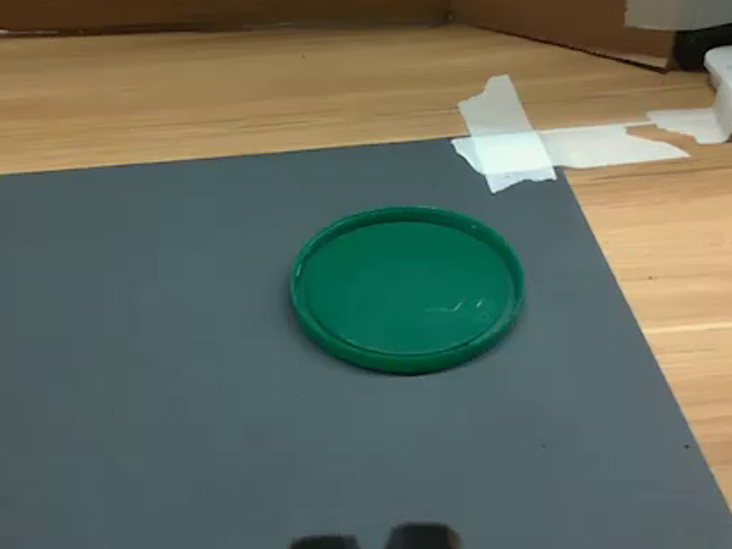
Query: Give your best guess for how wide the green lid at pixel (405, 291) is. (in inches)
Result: 3.4 in
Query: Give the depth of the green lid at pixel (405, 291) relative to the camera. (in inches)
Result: 15.8 in
